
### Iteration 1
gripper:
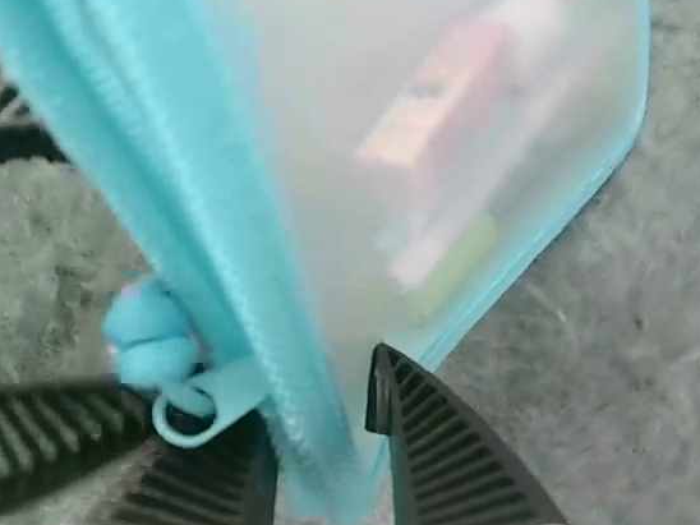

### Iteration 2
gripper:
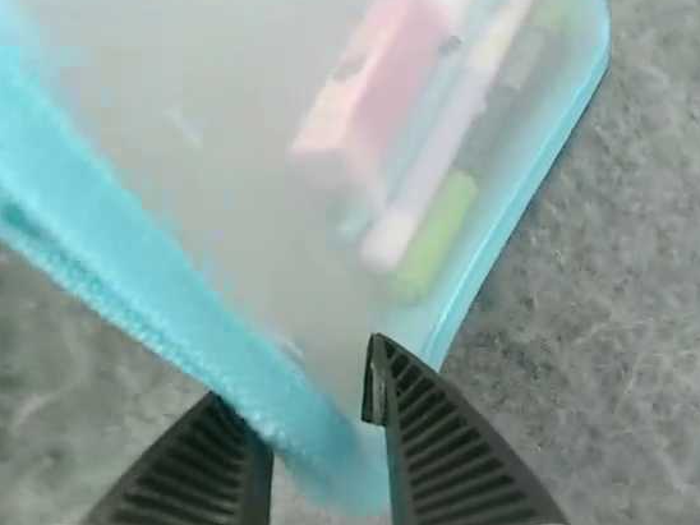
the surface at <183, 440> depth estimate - 9.4 cm.
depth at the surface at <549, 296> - 19.3 cm.
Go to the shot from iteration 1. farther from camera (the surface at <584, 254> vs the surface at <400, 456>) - The surface at <584, 254>.
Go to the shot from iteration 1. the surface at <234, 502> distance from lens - 8.6 cm.
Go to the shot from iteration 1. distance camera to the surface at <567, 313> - 21.6 cm.
